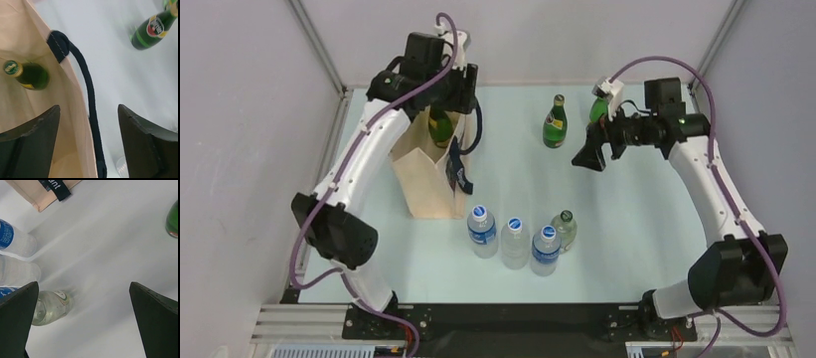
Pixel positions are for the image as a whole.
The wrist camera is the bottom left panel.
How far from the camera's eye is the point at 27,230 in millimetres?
448

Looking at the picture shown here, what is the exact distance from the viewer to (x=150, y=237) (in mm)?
366

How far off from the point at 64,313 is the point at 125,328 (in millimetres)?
139

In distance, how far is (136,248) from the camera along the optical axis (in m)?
0.371

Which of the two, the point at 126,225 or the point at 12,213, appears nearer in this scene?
the point at 126,225

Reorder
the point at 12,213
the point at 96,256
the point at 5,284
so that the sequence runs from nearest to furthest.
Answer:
the point at 5,284 < the point at 96,256 < the point at 12,213

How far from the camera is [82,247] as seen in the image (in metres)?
0.402

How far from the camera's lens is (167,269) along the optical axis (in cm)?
35.0

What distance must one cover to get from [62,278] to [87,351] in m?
0.181

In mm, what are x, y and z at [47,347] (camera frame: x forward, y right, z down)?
(391, -103, 193)

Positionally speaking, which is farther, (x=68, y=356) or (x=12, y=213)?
(x=12, y=213)

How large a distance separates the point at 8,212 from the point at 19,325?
464 millimetres

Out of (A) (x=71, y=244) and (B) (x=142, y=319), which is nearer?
(B) (x=142, y=319)

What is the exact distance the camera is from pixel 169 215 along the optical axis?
0.307m

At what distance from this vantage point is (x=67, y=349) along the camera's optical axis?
1.243 feet

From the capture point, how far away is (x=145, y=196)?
0.381 metres

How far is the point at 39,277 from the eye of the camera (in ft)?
1.372

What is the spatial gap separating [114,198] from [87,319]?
0.303 m

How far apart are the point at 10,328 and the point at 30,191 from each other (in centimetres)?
39.1

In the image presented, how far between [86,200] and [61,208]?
0.231 feet

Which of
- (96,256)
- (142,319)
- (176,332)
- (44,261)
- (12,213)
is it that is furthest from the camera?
(12,213)

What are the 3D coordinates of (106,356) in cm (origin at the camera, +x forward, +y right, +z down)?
(35.7, 3.9, 19.3)

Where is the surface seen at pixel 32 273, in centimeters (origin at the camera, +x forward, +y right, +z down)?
(38.6, -13.9, 1.2)
